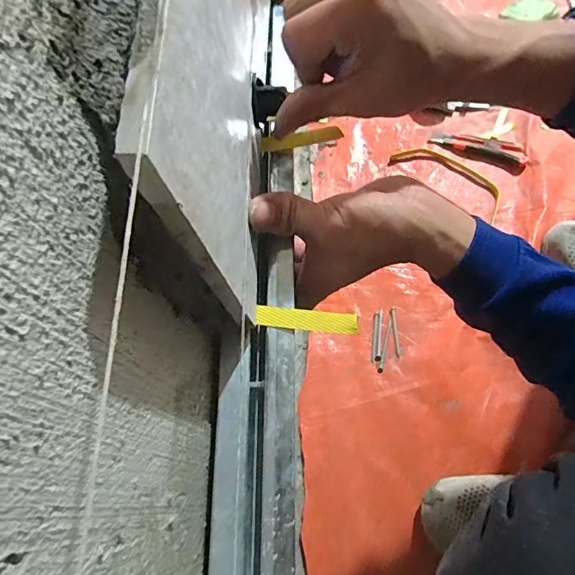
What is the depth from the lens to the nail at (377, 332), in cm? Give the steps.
Opposite edges: (378, 310), (375, 361)
Actual span across the line of sight ≈ 7.6 cm
Apparent span = sqrt((378 - 375)^2 + (361 - 310)^2) = 51 px
Focal length ≈ 440 px
Depth = focal length * actual span / apparent span = 440 * 7.6 / 51 = 65.6 cm
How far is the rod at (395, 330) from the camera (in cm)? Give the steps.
Opposite edges: (390, 309), (398, 359)
Actual span across the line of sight ≈ 7.6 cm
Apparent span = sqrt((398 - 390)^2 + (359 - 309)^2) = 51 px
Depth = focal length * actual span / apparent span = 440 * 7.6 / 51 = 65.6 cm
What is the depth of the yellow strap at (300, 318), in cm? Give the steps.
Opposite edges: (255, 315), (358, 325)
Actual span across the line of sight ≈ 6.0 cm
Apparent span = sqrt((358 - 255)^2 + (325 - 315)^2) = 103 px
Depth = focal length * actual span / apparent span = 440 * 6.0 / 103 = 25.6 cm
